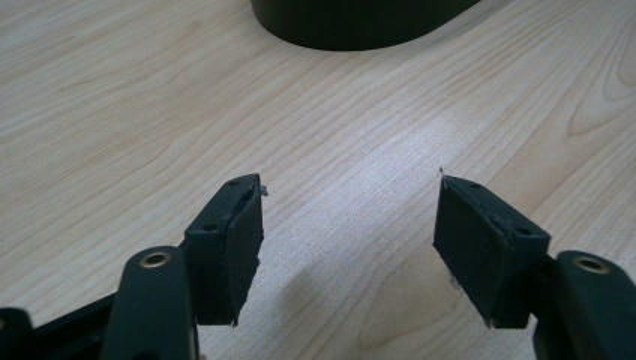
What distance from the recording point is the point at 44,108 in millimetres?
194

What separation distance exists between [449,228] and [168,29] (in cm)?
23.1

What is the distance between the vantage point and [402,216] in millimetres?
131

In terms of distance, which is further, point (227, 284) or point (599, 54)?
point (599, 54)

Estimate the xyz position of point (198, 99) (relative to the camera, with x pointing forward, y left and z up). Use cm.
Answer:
(18.3, 6.7, 4.6)

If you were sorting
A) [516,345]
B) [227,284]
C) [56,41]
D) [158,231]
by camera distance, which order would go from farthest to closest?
[56,41] → [158,231] → [516,345] → [227,284]

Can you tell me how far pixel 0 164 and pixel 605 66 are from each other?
0.317 meters

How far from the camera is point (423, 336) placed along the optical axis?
0.106m

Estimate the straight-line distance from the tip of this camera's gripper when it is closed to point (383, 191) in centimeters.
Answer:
3.1

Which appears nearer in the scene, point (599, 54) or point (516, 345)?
point (516, 345)

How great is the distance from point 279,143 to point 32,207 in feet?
0.397

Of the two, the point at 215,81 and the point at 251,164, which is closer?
the point at 251,164

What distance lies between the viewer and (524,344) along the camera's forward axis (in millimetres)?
102

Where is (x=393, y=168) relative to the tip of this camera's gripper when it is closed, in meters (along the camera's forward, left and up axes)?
(0.030, -0.024, 0.013)

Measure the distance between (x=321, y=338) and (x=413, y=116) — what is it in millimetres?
108

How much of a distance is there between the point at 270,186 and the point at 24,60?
0.714ft

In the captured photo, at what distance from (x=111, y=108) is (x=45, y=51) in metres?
0.098

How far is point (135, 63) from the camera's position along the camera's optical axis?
0.688 ft

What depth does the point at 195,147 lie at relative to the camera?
163mm

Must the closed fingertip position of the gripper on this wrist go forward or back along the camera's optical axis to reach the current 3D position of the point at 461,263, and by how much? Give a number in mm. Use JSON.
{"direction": "back", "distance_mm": 28}

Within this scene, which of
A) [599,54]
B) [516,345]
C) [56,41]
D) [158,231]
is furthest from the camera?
[56,41]

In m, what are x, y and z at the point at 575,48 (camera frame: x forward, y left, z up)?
(0.173, -0.138, 0.071)

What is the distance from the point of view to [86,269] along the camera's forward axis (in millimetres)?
133

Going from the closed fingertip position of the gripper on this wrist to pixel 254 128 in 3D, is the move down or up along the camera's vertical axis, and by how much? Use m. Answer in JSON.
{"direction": "up", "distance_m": 0.034}

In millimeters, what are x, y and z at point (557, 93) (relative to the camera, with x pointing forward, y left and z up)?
(157, -116, 42)

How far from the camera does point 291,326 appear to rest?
0.112 meters

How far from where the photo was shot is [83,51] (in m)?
0.224
